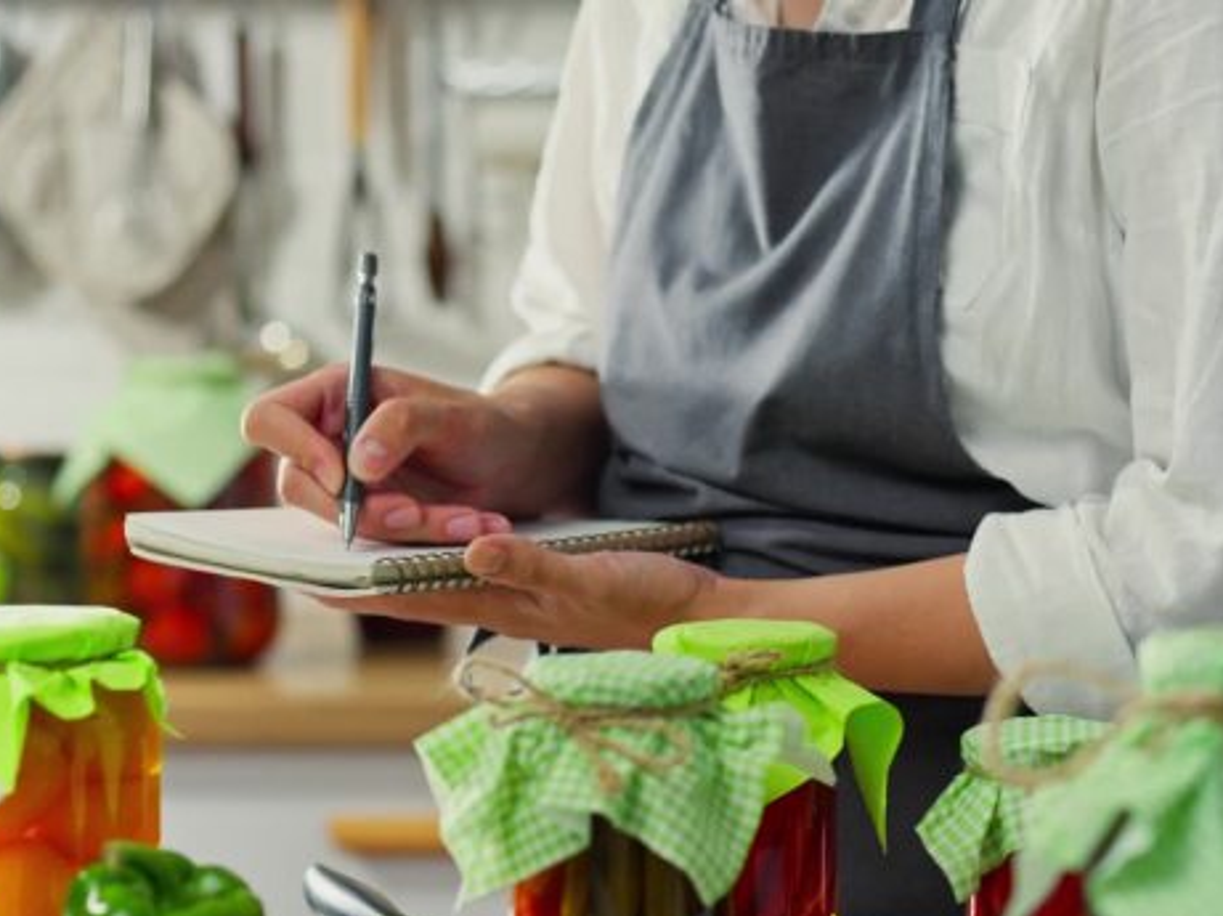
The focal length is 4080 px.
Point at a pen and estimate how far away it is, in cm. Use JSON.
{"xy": [359, 388], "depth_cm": 179.1}
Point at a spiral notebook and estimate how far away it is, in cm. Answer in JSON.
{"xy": [364, 561], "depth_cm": 168.1}
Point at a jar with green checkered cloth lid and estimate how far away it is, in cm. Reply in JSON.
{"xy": [791, 795], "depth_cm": 153.6}
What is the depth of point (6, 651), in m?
1.486
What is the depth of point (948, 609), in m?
1.796
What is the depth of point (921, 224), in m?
1.837
